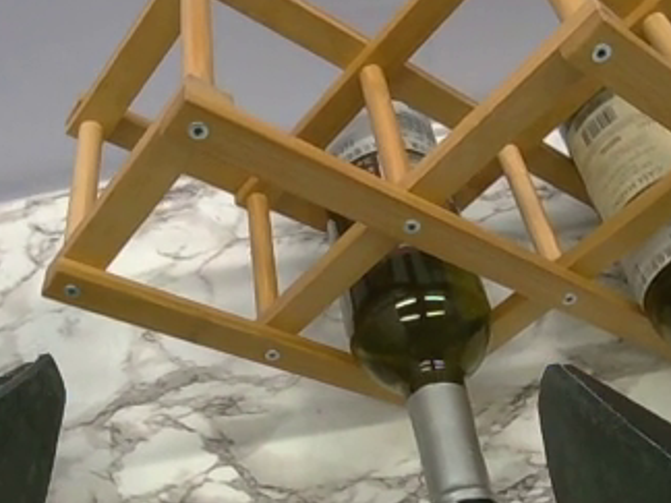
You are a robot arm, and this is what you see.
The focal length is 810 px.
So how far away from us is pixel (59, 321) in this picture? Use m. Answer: 0.56
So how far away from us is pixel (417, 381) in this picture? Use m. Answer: 0.38
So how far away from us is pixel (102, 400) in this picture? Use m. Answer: 0.51
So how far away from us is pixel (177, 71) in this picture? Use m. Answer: 0.60
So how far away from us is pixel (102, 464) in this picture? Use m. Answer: 0.47
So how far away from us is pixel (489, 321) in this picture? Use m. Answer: 0.41
